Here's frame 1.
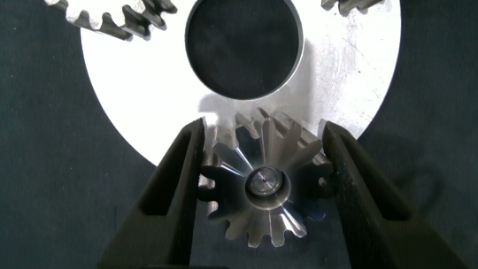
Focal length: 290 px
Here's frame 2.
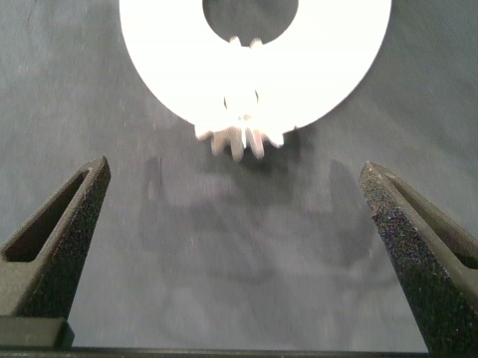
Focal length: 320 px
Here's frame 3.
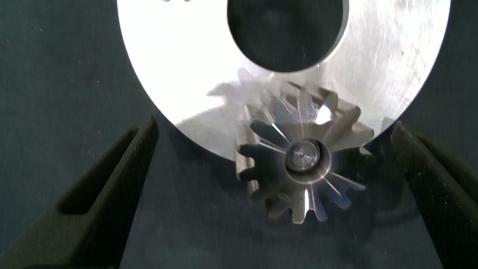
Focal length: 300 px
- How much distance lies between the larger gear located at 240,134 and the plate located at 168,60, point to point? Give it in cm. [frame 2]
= 6.2
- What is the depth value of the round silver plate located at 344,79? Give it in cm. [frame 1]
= 13.1
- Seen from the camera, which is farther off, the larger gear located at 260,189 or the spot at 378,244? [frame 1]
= larger gear located at 260,189
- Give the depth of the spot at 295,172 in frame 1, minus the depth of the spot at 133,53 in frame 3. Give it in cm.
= -2.2
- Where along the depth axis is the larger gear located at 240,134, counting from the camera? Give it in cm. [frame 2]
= 14.7
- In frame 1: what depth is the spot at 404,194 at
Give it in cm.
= 15.2
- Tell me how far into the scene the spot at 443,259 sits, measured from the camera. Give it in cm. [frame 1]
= 6.8
